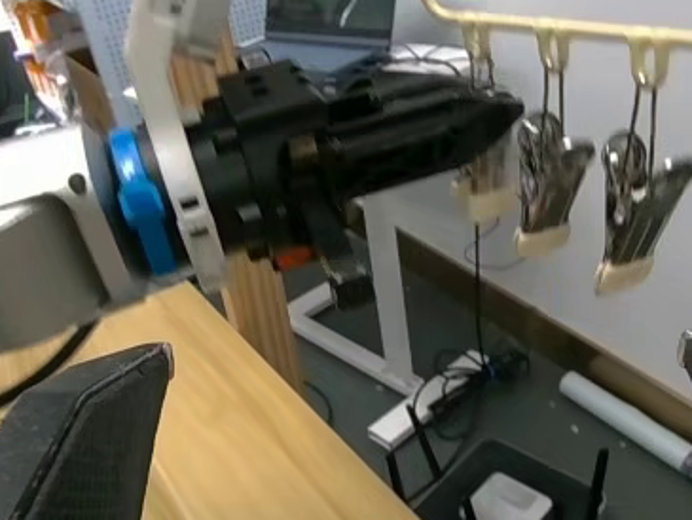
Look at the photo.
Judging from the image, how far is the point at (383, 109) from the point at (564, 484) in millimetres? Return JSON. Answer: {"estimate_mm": 1035}
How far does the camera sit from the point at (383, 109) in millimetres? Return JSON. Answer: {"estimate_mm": 256}
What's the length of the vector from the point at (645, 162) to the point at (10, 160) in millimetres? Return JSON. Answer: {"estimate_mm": 191}
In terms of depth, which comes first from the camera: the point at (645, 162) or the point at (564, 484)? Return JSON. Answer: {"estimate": "point at (645, 162)"}
